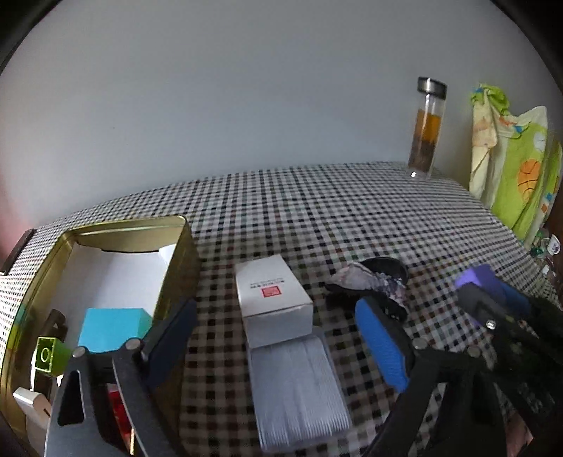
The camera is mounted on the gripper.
Point (301, 254) — depth? The camera's distance to point (301, 254) comes out to 21.3 cm.
Which sits in front relative to the camera, point (228, 287) or point (260, 62)? When point (228, 287) and point (260, 62) are compared by distance to the camera, the closer is point (228, 287).
Checking: how far is point (411, 88) from point (228, 287)? A straight line from point (411, 88) to point (228, 287) would be 49.3 cm long.
Please give distance of point (260, 62) from point (227, 128). In the real scene, point (260, 62) and point (227, 128) are separated by 12.7 cm, point to point.
Point (437, 155) or point (227, 128): which one is farther away from the camera? Of point (437, 155) and point (227, 128), the one sitting further away is point (437, 155).
